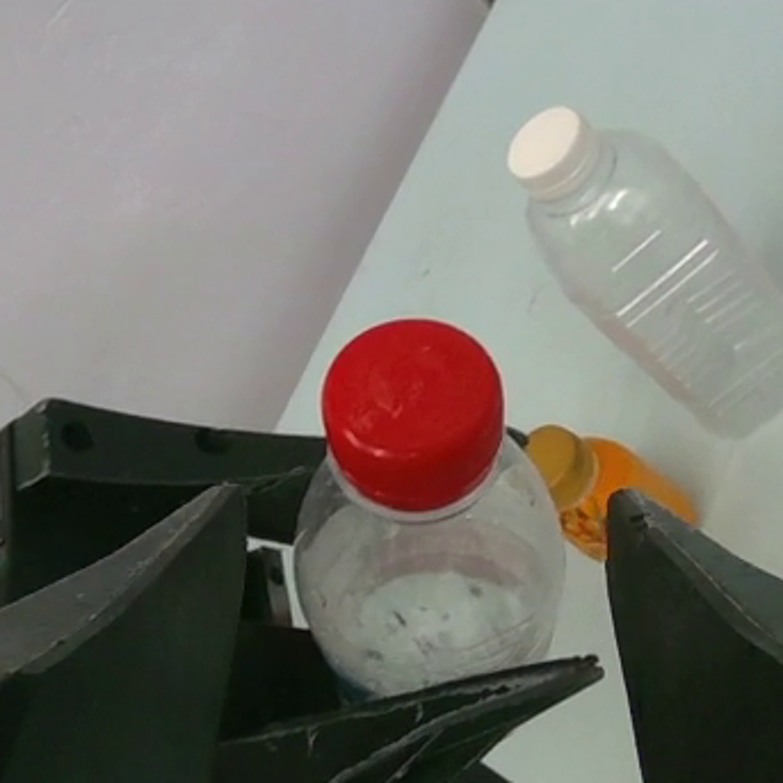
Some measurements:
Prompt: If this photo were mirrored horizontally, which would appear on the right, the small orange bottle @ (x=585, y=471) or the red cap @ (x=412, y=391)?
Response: The red cap.

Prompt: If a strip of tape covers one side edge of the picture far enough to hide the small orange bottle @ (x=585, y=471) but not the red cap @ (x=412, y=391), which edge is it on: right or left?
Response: Right.

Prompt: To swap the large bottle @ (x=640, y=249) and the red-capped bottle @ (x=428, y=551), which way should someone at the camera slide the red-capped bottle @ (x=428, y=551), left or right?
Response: Right.

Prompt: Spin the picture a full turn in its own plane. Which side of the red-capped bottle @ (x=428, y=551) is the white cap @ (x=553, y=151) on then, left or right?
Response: Right.

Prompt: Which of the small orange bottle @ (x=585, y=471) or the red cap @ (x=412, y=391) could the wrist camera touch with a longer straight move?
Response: The small orange bottle.

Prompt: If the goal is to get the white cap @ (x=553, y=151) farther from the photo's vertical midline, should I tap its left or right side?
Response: Left.

